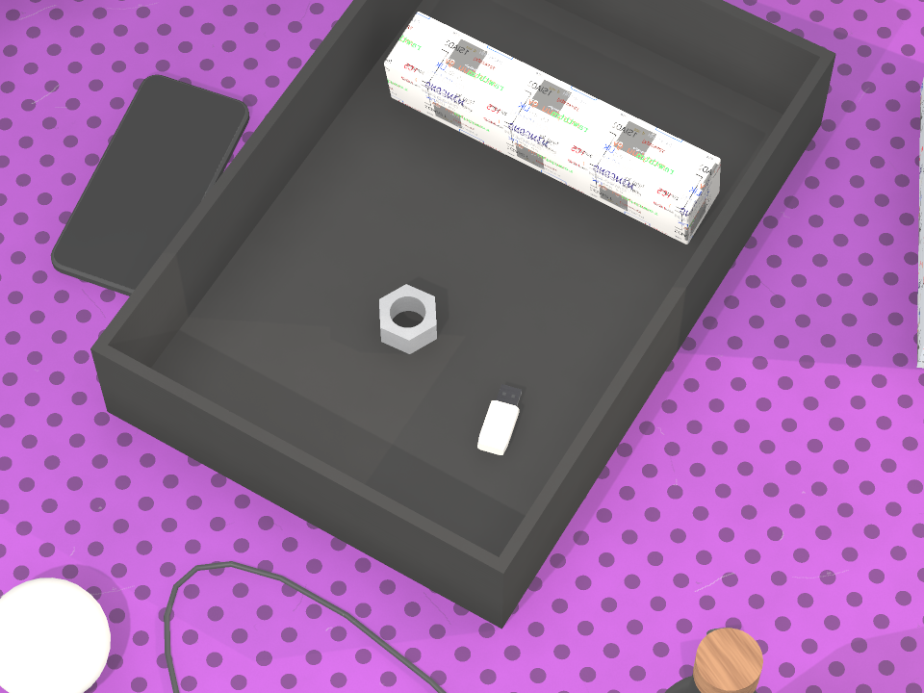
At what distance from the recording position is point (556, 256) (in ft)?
5.036

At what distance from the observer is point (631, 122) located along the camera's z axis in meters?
1.522

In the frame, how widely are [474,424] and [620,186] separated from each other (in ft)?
0.538

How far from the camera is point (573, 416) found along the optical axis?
1485 mm

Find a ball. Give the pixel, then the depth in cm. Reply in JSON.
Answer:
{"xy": [51, 638], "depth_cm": 135.6}

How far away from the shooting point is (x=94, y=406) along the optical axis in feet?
4.896

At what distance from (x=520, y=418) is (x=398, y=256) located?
12.7cm

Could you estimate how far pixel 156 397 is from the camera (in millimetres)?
1430

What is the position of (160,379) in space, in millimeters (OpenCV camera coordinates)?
(-163, 18, 1416)

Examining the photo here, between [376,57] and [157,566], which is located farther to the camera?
[376,57]

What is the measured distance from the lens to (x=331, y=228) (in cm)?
154.5

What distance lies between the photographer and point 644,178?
150.8 cm

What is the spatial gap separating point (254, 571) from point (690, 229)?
12.73 inches

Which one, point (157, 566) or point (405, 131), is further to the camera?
point (405, 131)

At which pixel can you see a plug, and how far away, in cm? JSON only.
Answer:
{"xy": [500, 421], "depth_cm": 147.4}

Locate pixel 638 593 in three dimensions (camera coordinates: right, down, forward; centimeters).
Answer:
(9.7, 13.5, 143.6)

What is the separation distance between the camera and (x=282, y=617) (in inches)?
56.30

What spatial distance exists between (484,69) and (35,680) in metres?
0.448

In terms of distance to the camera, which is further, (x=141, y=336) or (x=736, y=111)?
(x=736, y=111)
